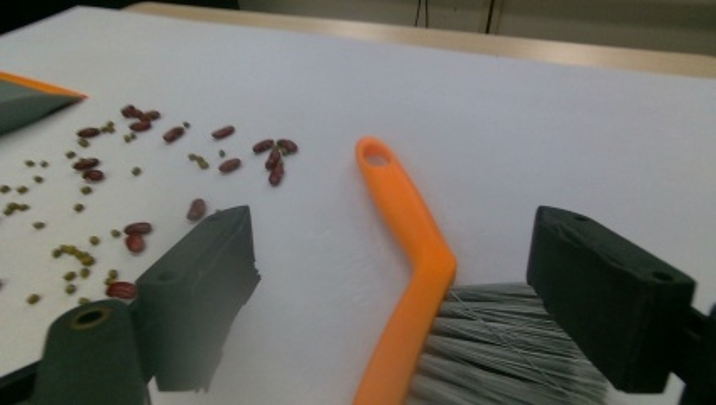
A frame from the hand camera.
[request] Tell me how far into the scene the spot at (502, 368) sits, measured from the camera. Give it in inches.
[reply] Close to 4.4 in.
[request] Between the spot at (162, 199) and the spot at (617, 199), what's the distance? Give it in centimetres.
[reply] They're about 26.2 cm apart.
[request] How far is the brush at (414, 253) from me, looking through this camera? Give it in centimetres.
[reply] Maybe 17.7 cm.
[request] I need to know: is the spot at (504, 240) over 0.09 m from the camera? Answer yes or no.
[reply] Yes.
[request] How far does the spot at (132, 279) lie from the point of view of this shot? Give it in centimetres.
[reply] Approximately 18.2 cm.
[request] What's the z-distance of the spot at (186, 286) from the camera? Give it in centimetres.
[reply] Around 6.6 cm.
